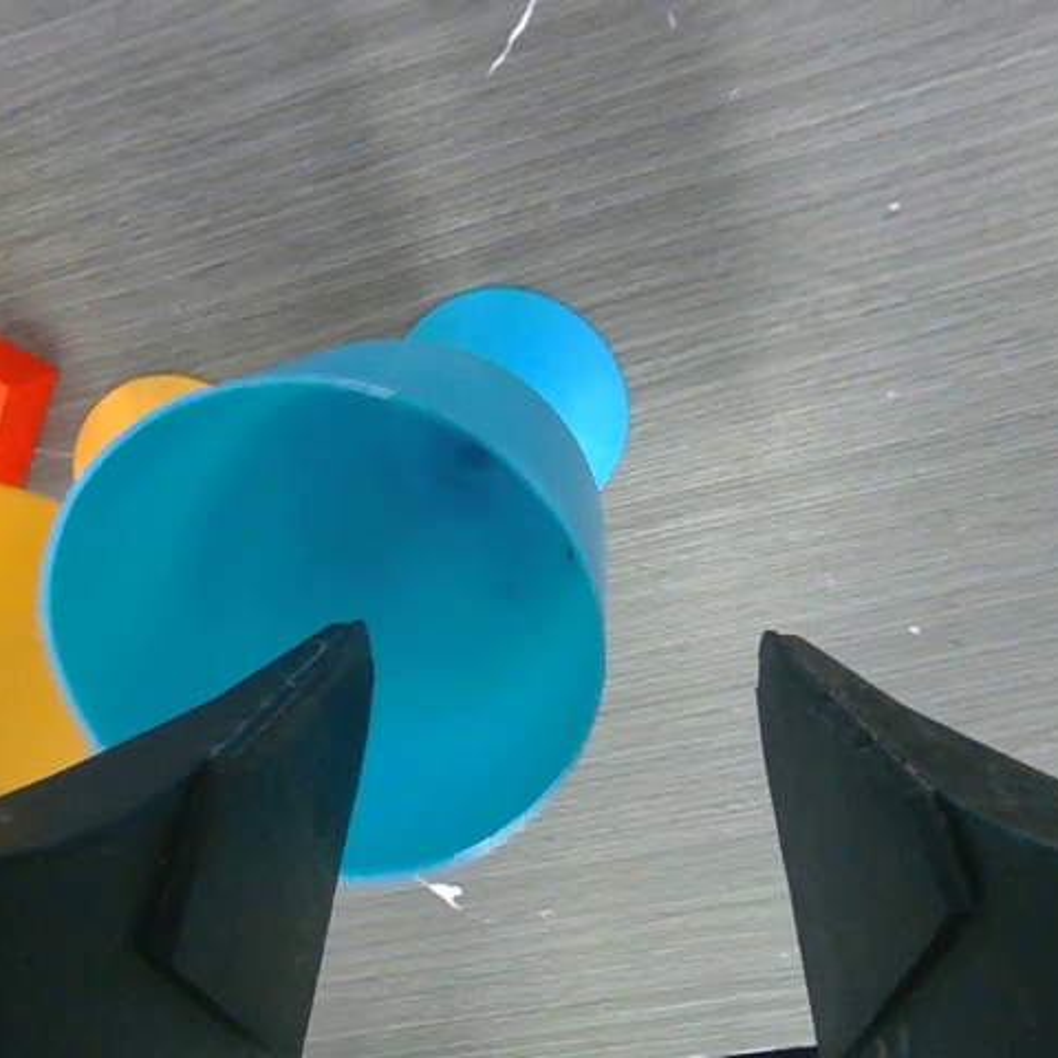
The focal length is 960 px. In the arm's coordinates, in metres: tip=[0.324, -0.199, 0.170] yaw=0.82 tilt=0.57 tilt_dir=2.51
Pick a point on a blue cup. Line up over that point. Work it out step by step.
Blue cup: at (197, 527)
Going straight down, the gripper lands at: (600, 447)
Error right in the picture ≈ -0.067 m
Error up in the picture ≈ 0.012 m (as if seen from straight overhead; perspective puts the point's pixel below the landing spot)
Picture right, in the arm's axes = (cos(yaw), sin(yaw)) = (cos(0.82), sin(0.82)) = (0.682, 0.731)
Picture up, in the arm's axes = (-sin(yaw), cos(yaw)) = (-0.731, 0.682)
Move = error right × picture right + error up × picture up = -0.067 × (0.682, 0.731) + 0.012 × (-0.731, 0.682) = (-0.054, -0.041) m
New position = tip + move = (0.324, -0.199) + (-0.054, -0.041) = (0.270, -0.240) m
Length of the move = √((-0.054)² + (-0.041)²) = 0.068 m
Already lined up (within 0.02 m)? 0.068 ≥ 0.02, so no
